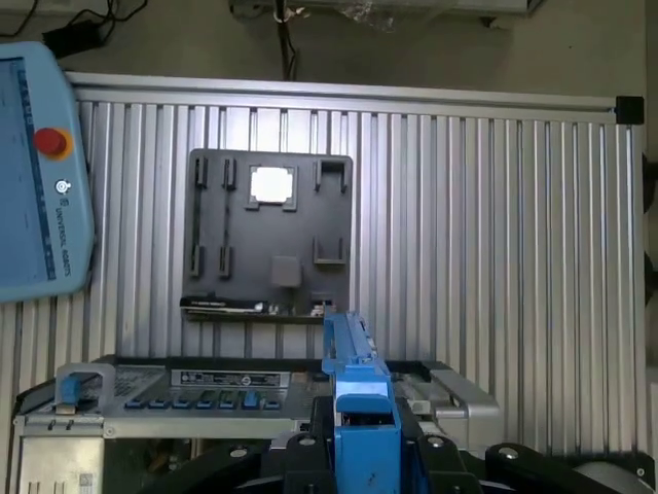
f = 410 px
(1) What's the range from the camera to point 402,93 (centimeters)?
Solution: 53.7 centimeters
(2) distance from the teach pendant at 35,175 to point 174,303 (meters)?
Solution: 0.216 meters
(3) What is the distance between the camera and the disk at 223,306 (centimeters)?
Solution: 43.0 centimeters
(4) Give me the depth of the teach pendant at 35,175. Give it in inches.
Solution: 18.3 inches
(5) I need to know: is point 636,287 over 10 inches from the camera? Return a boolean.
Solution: True
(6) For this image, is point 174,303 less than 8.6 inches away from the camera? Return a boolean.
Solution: False
